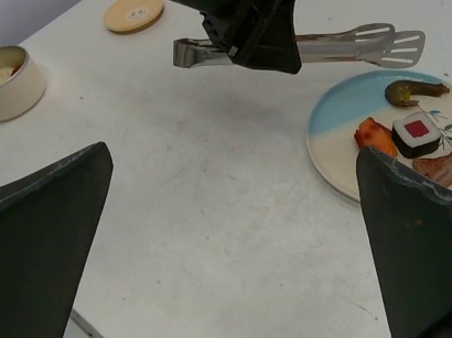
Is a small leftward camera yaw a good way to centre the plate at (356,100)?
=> no
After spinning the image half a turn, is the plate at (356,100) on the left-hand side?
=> yes
